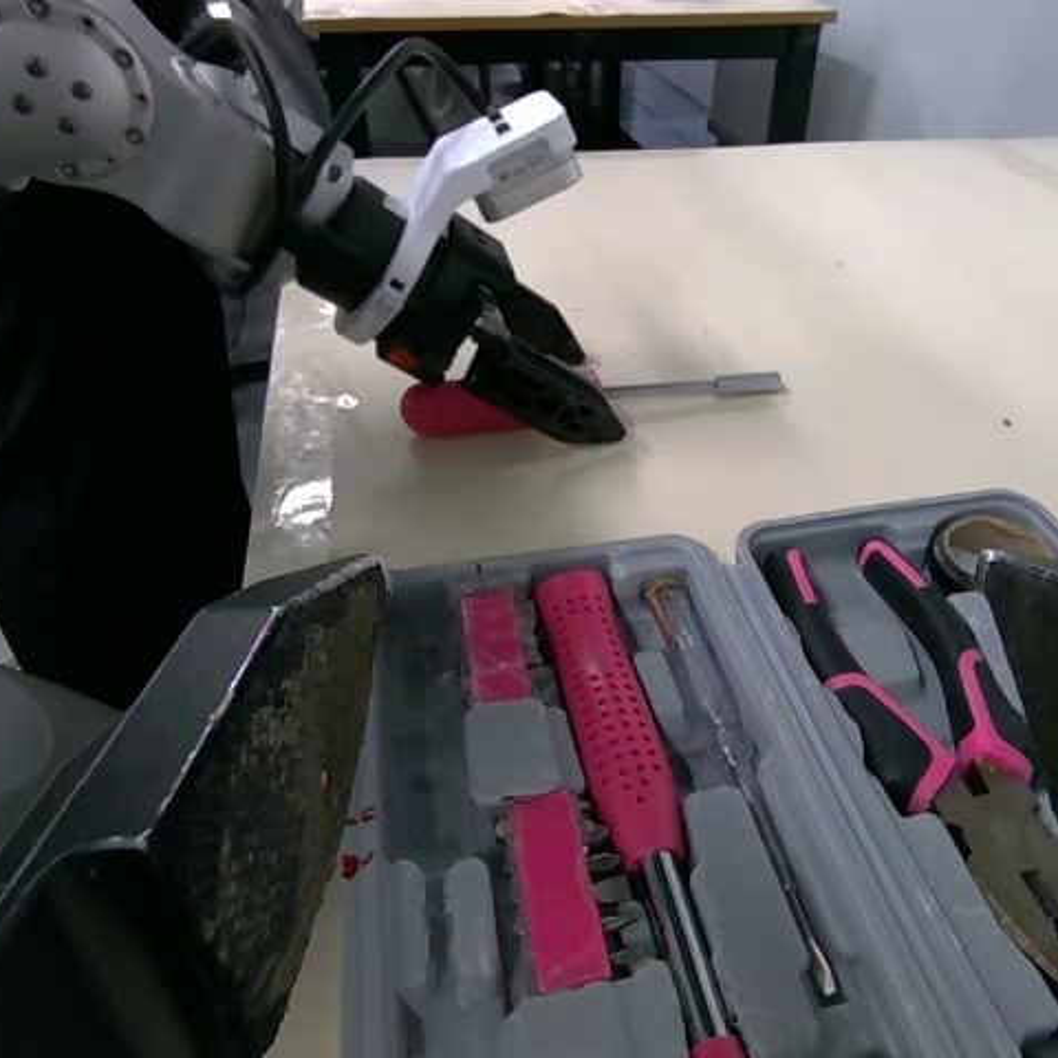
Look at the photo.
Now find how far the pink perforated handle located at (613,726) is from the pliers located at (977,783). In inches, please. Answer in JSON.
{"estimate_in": 3.8}
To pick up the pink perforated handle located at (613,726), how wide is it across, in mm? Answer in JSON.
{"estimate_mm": 21}
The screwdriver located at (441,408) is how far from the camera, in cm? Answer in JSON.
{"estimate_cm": 35.9}
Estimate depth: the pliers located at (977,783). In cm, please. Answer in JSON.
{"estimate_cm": 22.7}
